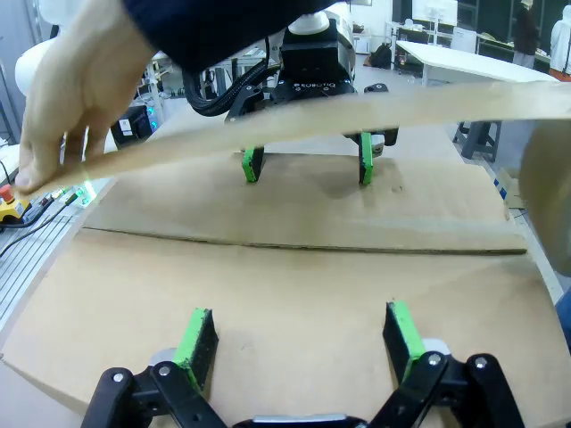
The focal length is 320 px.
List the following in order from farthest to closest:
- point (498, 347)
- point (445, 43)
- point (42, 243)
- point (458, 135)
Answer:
point (445, 43)
point (458, 135)
point (42, 243)
point (498, 347)

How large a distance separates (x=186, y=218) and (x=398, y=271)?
0.15 metres

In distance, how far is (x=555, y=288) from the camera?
1.23 metres

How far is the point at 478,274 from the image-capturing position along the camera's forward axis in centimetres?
17.7

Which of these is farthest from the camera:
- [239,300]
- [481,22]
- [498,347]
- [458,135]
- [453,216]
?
[481,22]

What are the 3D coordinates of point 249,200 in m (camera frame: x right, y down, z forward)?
(-0.028, -0.017, 0.246)

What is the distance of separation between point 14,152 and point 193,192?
93.1 centimetres

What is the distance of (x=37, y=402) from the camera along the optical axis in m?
0.20

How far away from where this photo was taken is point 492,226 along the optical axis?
0.687 feet

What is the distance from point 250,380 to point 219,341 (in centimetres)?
2.7

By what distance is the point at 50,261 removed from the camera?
342mm

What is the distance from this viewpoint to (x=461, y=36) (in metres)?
3.41

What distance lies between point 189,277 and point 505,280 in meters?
0.20

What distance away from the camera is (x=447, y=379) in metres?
0.09

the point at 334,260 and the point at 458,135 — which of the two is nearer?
the point at 334,260

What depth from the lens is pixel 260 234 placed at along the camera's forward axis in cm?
21.6

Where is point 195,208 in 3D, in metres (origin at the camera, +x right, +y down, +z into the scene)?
(-0.069, -0.011, 0.241)

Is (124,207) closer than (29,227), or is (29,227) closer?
(124,207)

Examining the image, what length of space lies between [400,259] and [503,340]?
0.08 metres

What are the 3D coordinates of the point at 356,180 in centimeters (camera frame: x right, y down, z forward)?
(5.8, -3.4, 26.1)

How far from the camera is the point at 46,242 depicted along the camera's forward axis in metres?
0.56

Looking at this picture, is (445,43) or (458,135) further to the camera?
(445,43)

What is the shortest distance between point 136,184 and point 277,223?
145 mm
